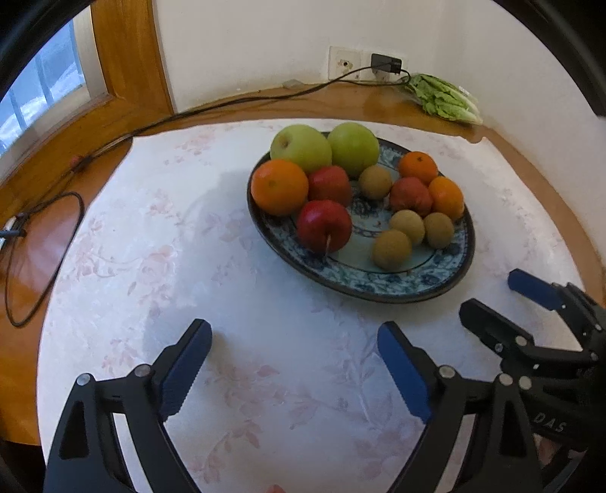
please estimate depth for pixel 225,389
3.9 in.

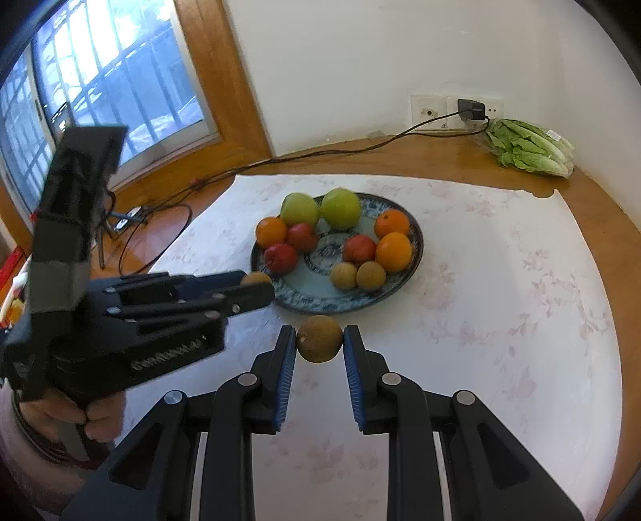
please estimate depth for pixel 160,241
15.4 in.

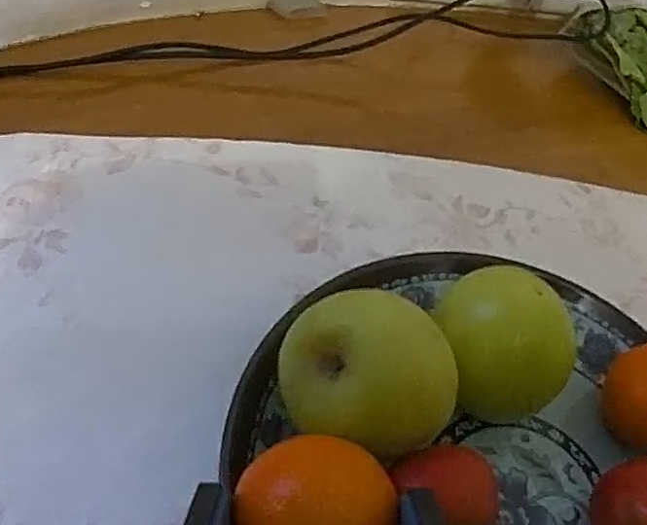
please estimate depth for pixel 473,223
10.3 in.

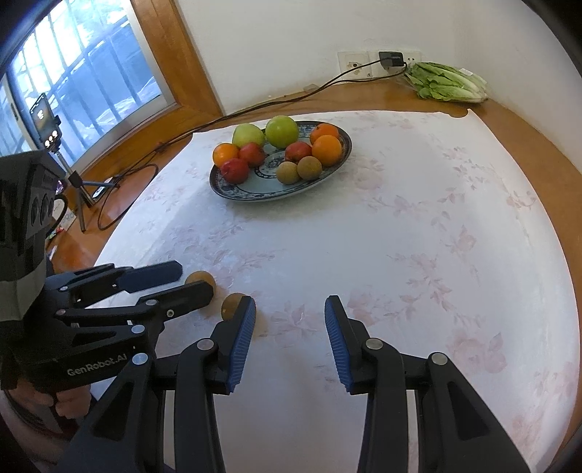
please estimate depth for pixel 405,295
5.4 in.

